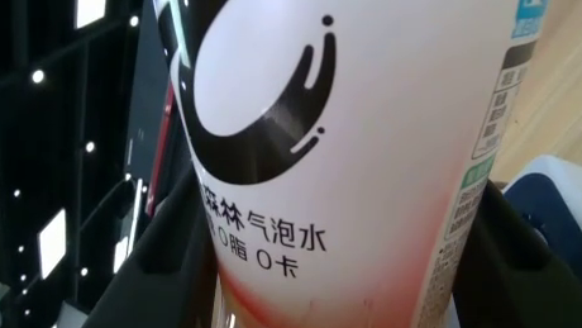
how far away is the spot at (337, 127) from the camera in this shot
Close to 0.058 m.
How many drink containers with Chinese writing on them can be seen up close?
Just one
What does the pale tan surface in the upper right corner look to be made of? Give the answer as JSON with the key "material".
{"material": "wood"}
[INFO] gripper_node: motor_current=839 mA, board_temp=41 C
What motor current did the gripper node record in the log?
The gripper node recorded a motor current of 839 mA.
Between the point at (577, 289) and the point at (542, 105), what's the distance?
My estimate is 0.235 m.
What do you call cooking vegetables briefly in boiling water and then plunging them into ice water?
Blanching
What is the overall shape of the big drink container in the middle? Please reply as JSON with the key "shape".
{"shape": "cylindrical"}
